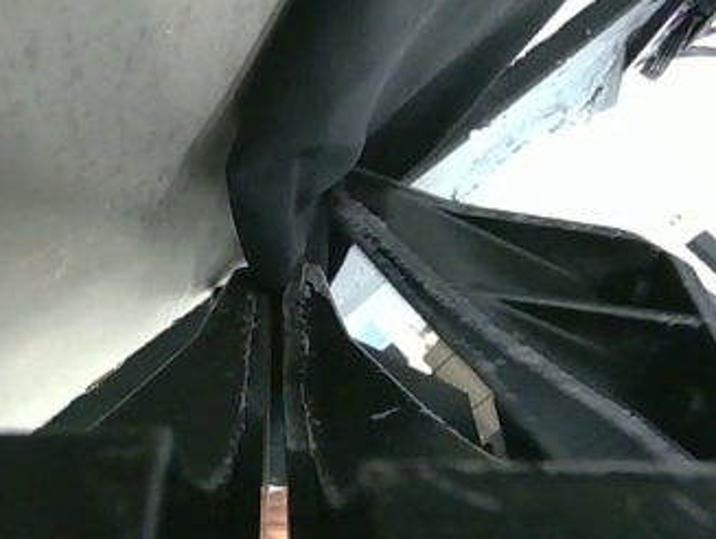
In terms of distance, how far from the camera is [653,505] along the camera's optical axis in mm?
35

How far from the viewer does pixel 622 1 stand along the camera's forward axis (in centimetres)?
29.7

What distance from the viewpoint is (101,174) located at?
0.10 metres

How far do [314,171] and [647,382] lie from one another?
86 millimetres

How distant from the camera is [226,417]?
0.08 metres

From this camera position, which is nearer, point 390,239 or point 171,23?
point 171,23

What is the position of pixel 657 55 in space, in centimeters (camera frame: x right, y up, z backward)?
(14.6, 10.5, -42.3)

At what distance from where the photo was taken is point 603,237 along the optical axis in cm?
19.3

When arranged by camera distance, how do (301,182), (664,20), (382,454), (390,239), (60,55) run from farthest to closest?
(664,20), (390,239), (301,182), (60,55), (382,454)

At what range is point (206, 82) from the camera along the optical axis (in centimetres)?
10.5

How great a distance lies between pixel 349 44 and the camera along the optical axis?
11.1 centimetres

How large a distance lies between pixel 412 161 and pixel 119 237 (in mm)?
77

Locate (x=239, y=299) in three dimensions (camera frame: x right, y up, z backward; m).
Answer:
(-0.017, -0.004, -0.124)

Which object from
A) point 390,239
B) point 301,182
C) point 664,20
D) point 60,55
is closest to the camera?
point 60,55

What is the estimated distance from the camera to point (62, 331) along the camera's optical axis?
5.57 inches

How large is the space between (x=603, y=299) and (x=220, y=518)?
158mm

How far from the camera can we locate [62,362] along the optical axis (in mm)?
156

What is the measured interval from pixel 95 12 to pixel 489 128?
234 mm

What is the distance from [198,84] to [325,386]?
0.04 meters

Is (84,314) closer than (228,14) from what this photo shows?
No

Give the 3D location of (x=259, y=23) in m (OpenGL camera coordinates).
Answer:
(-0.012, 0.031, -0.103)

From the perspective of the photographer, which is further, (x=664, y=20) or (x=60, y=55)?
(x=664, y=20)

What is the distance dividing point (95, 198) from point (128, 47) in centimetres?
2.9
